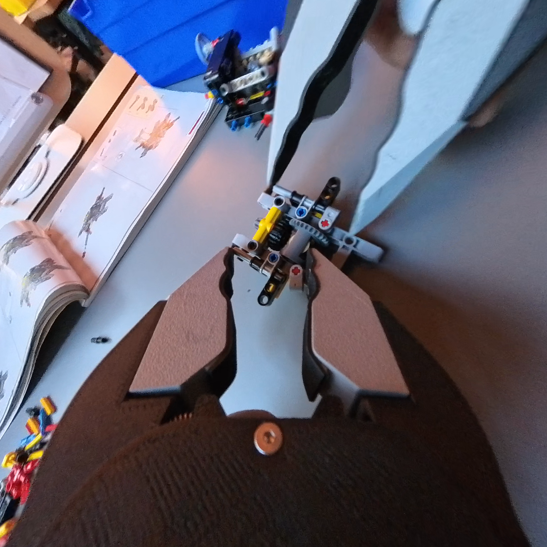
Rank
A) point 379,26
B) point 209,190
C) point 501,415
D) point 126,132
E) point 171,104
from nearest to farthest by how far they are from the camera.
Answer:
point 501,415 < point 379,26 < point 209,190 < point 171,104 < point 126,132

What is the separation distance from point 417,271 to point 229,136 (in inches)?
8.49

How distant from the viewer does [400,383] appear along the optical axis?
0.065 metres

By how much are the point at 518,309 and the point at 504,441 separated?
5.7 cm

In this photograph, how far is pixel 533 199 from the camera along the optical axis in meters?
0.121

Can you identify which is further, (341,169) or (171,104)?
(171,104)

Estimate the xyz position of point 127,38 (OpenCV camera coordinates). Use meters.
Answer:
(-0.171, -0.275, 0.274)

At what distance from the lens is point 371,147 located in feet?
0.555

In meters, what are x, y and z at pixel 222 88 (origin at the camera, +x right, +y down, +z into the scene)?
(-0.045, -0.164, 0.208)

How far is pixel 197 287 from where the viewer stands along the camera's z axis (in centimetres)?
9.9

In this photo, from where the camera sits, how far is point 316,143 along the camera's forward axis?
190mm

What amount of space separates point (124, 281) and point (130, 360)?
0.648 ft

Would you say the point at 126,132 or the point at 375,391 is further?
the point at 126,132

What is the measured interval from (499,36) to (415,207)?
3.02 inches

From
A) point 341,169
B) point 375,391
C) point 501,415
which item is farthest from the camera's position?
point 341,169

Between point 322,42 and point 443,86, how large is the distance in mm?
54

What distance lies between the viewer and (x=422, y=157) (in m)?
0.101

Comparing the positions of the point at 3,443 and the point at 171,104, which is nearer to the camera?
the point at 3,443

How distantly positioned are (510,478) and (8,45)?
0.611 m

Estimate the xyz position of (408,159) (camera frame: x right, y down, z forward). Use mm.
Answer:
(58, -49, 102)

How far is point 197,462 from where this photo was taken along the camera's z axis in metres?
0.046

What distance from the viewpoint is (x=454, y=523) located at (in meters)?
0.040

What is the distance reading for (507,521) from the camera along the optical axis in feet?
0.141
